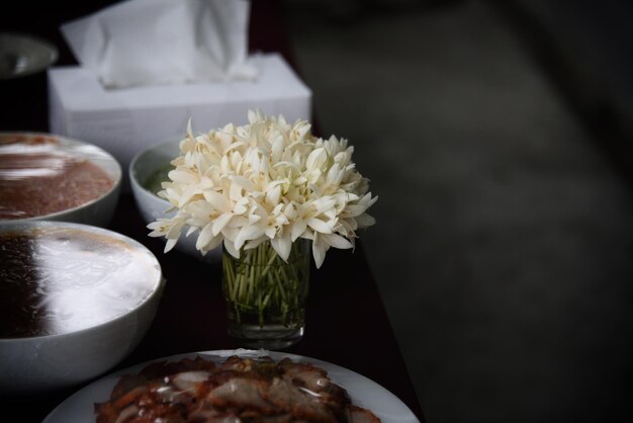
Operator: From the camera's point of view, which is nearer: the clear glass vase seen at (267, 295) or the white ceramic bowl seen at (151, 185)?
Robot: The clear glass vase.
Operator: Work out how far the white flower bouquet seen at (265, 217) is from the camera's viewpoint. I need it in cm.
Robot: 95.0 cm.
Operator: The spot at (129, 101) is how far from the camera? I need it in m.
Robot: 1.253 m.
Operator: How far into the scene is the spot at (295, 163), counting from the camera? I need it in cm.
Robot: 96.5 cm.
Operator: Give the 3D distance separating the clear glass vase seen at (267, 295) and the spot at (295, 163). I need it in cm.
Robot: 10.8 cm.
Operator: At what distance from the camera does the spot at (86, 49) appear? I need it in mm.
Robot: 1322 mm.
